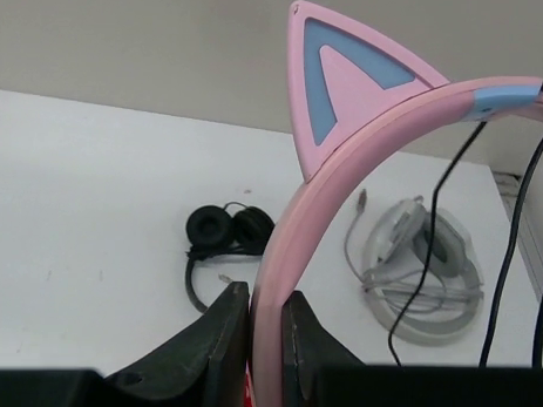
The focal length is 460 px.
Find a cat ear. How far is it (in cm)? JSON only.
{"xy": [350, 73], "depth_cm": 13.4}
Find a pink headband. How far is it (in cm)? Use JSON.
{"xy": [375, 117], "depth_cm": 13.2}
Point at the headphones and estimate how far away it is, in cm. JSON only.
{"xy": [217, 233], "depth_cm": 64.6}
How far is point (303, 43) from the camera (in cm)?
13.4
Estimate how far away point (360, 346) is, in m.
0.673
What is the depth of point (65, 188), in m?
0.672
